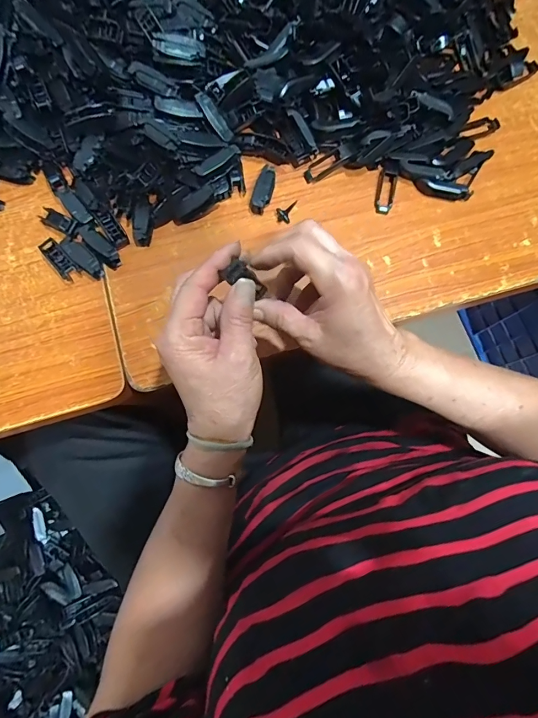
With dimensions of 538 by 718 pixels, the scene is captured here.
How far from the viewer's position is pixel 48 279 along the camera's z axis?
0.391 meters

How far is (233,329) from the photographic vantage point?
0.273 metres

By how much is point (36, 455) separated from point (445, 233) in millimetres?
533

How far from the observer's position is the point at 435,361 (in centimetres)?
29.9

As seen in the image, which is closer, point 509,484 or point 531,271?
point 509,484

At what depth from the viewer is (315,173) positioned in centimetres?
40.9

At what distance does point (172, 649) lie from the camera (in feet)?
0.869

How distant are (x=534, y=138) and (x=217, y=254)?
402 mm

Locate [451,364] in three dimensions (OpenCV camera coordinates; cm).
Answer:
(14.2, 0.4, 30.1)

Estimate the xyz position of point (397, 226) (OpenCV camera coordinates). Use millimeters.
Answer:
(133, -137, 403)

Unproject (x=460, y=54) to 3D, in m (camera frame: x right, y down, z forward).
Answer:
(0.214, -0.341, 0.435)

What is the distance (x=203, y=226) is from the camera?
40.4 centimetres

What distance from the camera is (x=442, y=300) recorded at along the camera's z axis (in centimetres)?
38.5

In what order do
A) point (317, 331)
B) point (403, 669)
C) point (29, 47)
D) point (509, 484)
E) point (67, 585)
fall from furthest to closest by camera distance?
point (67, 585)
point (29, 47)
point (317, 331)
point (509, 484)
point (403, 669)

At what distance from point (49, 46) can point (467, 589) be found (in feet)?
1.810

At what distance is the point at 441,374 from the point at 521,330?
65.6cm

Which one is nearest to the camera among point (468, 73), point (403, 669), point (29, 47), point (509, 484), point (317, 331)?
point (403, 669)

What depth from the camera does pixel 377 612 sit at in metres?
0.200

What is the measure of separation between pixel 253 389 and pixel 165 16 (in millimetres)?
392

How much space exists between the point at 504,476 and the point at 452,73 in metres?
0.439

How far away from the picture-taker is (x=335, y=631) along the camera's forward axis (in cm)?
19.7

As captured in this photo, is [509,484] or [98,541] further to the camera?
[98,541]

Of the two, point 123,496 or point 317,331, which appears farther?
point 123,496
